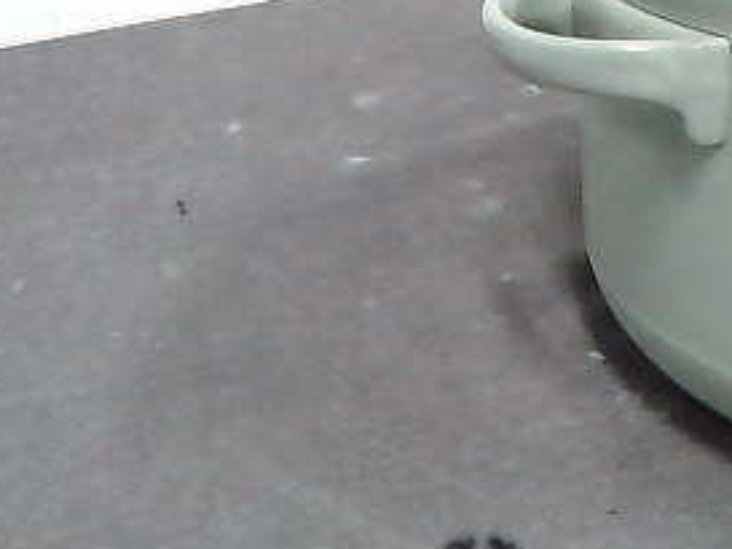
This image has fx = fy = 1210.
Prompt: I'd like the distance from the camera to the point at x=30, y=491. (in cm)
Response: 36.9

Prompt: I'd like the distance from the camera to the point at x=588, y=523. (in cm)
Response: 31.8

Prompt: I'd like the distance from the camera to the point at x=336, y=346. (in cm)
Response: 41.4

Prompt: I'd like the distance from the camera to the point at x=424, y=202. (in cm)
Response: 50.0

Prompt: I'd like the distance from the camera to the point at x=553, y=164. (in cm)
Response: 51.0

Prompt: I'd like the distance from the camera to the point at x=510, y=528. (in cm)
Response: 32.2

